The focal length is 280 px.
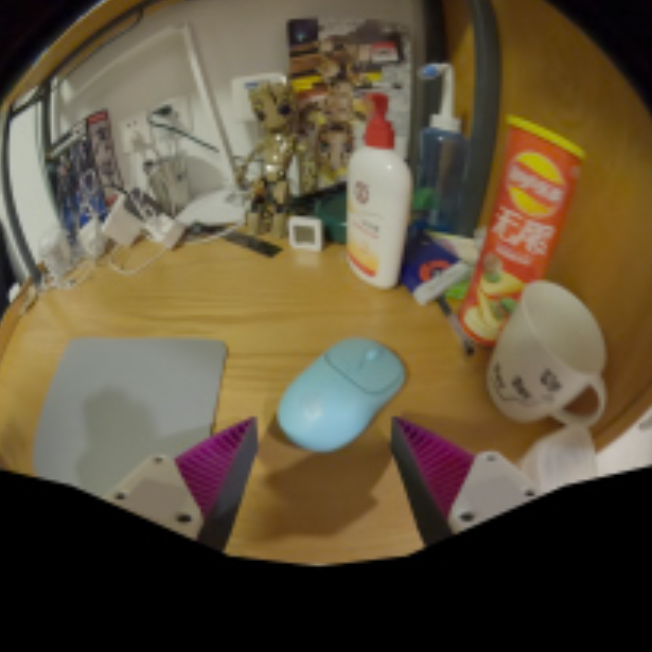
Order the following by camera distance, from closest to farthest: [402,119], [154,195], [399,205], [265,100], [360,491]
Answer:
[360,491]
[399,205]
[265,100]
[402,119]
[154,195]

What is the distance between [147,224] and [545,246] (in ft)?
1.743

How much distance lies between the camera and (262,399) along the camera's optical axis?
0.728ft

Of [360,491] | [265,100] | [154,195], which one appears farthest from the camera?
[154,195]

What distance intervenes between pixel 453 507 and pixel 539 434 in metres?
0.192

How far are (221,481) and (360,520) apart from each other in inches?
4.62

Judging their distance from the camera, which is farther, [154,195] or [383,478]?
[154,195]

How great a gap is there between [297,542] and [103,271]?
499 mm

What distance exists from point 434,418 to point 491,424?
0.055 m

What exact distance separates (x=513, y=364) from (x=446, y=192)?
0.873ft

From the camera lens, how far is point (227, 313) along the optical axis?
28.9 cm

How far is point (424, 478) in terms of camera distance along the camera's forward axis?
0.307 ft

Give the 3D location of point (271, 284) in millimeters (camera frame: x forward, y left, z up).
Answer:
(319, 63, 48)

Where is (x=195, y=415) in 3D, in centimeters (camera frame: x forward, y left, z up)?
(20.9, 10.9, -7.6)

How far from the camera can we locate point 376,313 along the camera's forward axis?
28.4 centimetres

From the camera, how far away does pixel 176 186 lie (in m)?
0.406

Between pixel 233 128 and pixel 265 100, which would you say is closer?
pixel 265 100

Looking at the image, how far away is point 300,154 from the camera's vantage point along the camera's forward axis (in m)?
0.366

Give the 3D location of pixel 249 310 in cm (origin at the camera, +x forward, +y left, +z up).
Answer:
(29.2, 8.2, 1.7)

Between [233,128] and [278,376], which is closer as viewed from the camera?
[278,376]

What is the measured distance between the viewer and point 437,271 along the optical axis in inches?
11.31

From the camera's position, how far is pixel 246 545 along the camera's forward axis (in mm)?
141

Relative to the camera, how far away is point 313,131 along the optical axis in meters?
0.366
